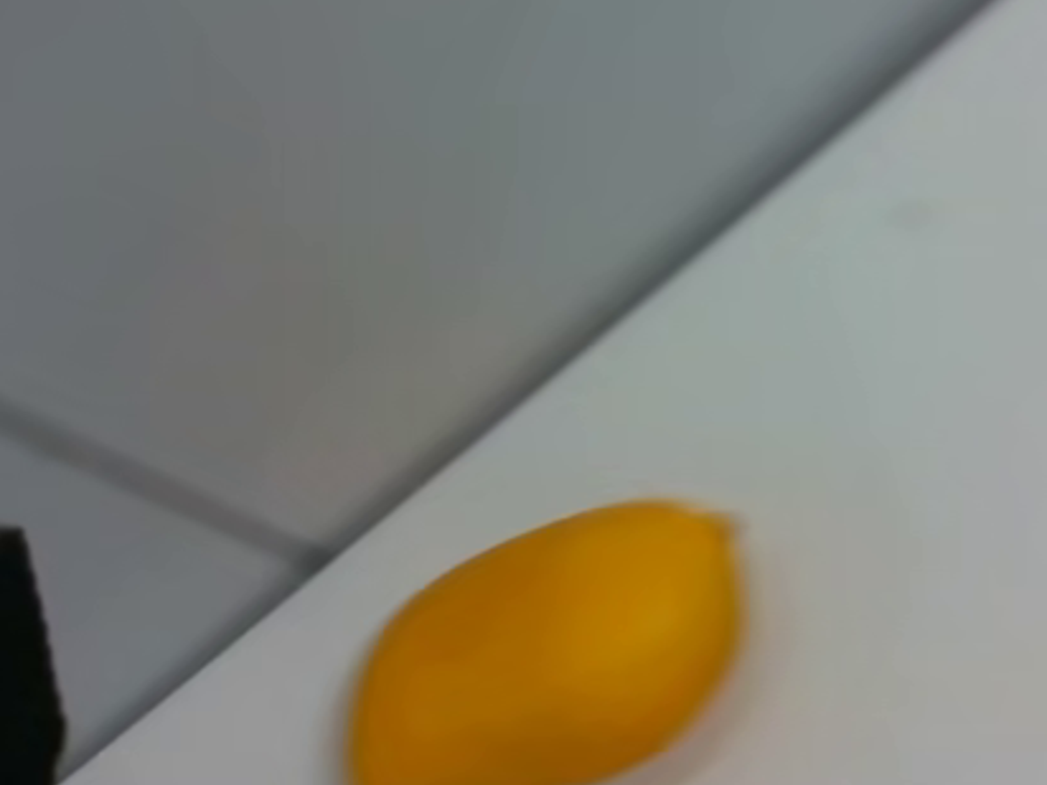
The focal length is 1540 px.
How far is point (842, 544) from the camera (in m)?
0.38
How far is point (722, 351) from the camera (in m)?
0.41
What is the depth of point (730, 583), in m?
0.36
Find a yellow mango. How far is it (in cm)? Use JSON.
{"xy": [555, 656], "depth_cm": 33.2}
